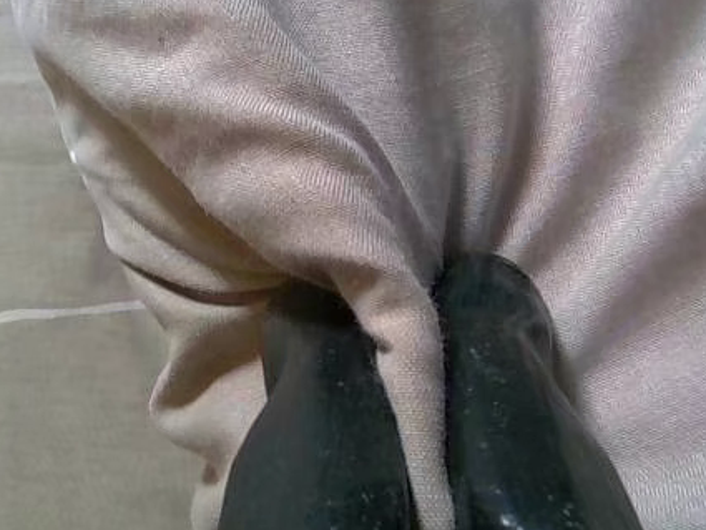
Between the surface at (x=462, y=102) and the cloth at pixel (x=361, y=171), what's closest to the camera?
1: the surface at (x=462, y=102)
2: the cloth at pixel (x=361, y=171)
2
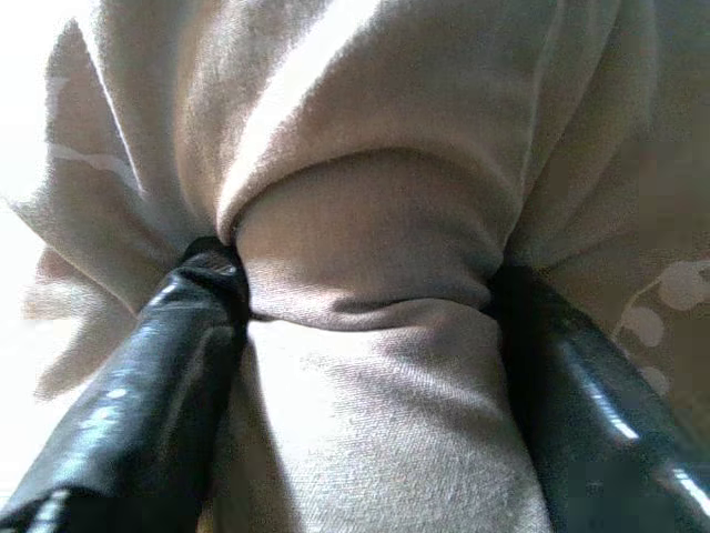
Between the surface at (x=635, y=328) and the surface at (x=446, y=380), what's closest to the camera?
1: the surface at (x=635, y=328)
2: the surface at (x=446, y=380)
2
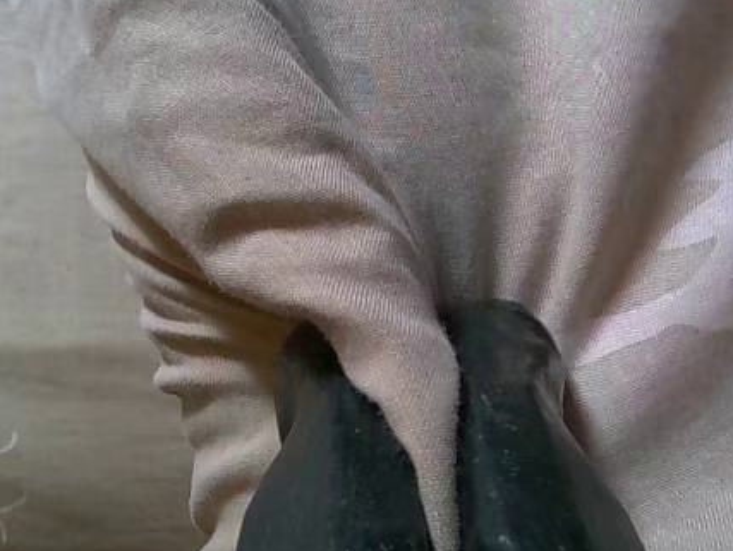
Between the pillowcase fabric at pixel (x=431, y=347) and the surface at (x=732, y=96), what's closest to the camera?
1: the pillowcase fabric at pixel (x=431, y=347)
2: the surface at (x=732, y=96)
1
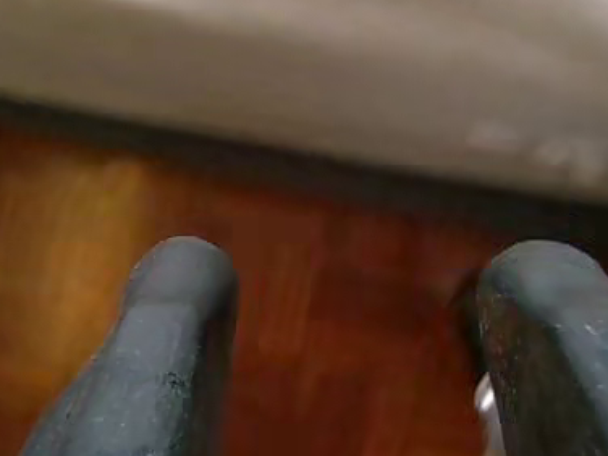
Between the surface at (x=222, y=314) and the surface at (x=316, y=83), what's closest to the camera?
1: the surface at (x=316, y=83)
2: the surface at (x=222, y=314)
2
